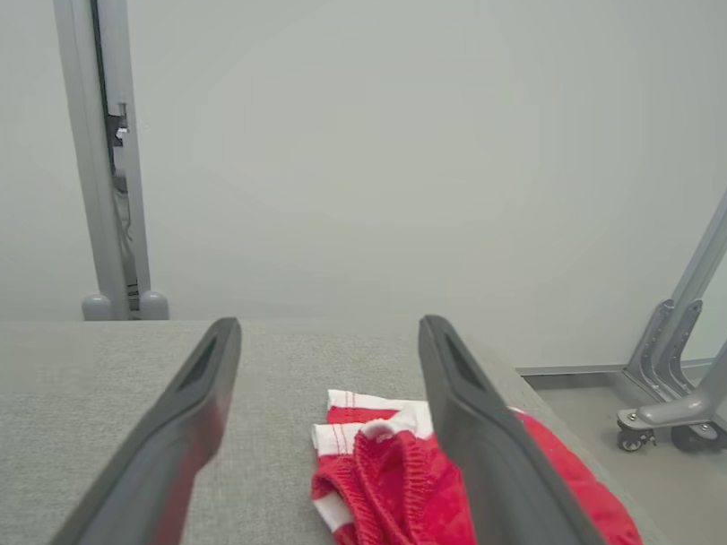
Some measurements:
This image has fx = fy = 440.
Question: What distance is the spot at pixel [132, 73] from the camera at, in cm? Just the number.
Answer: 51.6

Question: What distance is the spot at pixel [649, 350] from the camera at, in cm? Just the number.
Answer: 93.5

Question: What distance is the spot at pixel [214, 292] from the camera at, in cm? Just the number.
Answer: 66.8

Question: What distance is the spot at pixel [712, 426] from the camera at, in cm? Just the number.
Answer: 81.8

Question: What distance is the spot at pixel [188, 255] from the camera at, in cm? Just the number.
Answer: 63.1

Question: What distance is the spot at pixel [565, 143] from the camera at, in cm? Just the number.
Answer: 70.2

